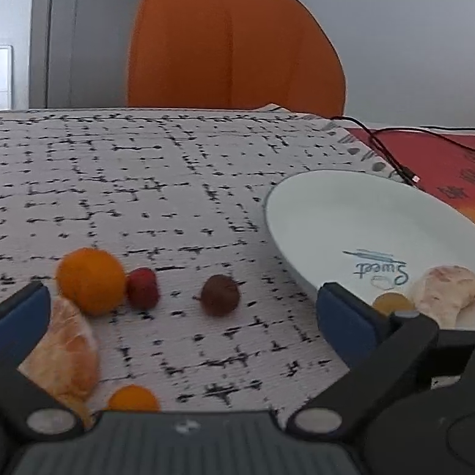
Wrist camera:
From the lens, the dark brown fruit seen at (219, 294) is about 0.27 metres away.
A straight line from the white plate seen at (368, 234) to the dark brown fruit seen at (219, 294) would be 0.17 metres long.
